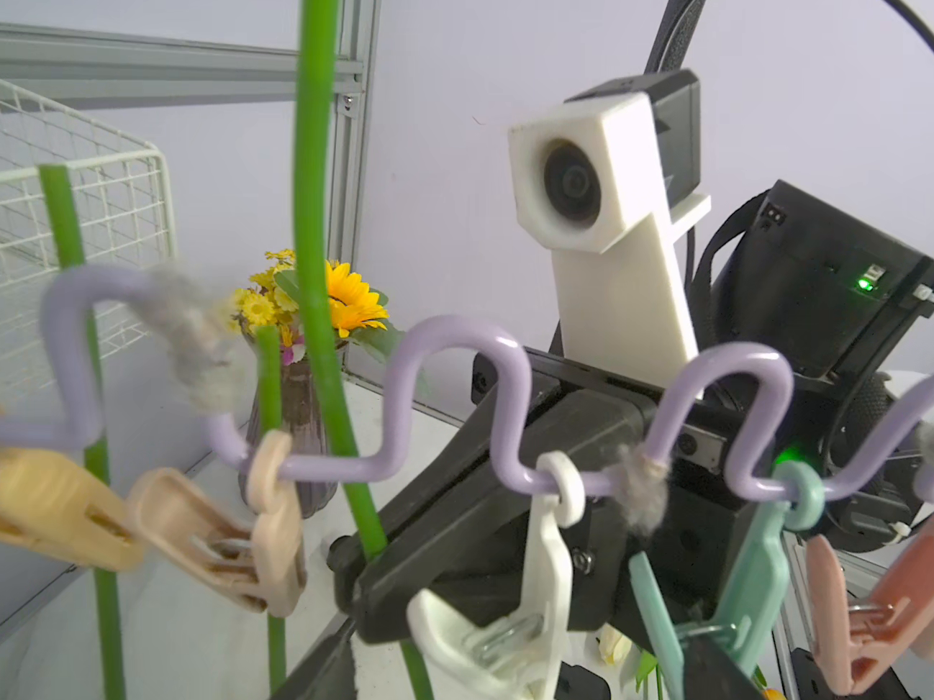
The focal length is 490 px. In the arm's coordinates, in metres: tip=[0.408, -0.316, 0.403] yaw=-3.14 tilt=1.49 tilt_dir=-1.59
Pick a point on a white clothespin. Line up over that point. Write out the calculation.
White clothespin: pixel (503, 660)
Going straight down, the gripper lands at: (510, 694)
Error right in the picture ~ -0.003 m
Error up in the picture ~ 0.004 m
Picture right, in the arm's axes = (cos(yaw), sin(yaw)) = (cos(-3.14), sin(-3.14)) = (-1.000, -0.002)
Picture up, in the arm's axes = (-sin(yaw), cos(yaw)) = (0.002, -1.000)
Move = error right * picture right + error up * picture up = -0.003 * (-1.000, -0.002) + 0.004 * (0.002, -1.000) = (0.003, -0.004) m
Goal = tip + move = (0.408, -0.316) + (0.003, -0.004) = (0.411, -0.320) m
Distance to move = sqrt(0.003**2 + (-0.004)**2) = 0.005 m
Lined up already (within 0.02 m)? 0.005 < 0.02, so yes
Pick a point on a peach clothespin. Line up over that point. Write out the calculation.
Peach clothespin: pixel (24, 498)
Going straight down, the gripper lands at: (510, 694)
Error right in the picture ~ -0.093 m
Error up in the picture ~ 0.008 m
Picture right, in the arm's axes = (cos(yaw), sin(yaw)) = (cos(-3.14), sin(-3.14)) = (-1.000, -0.002)
Picture up, in the arm's axes = (-sin(yaw), cos(yaw)) = (0.002, -1.000)
Move = error right * picture right + error up * picture up = -0.093 * (-1.000, -0.002) + 0.008 * (0.002, -1.000) = (0.093, -0.008) m
Goal = tip + move = (0.408, -0.316) + (0.093, -0.008) = (0.501, -0.324) m
Distance to move = sqrt(0.093**2 + (-0.008)**2) = 0.093 m
Lined up already (within 0.02 m)? 0.093 >= 0.02, so no
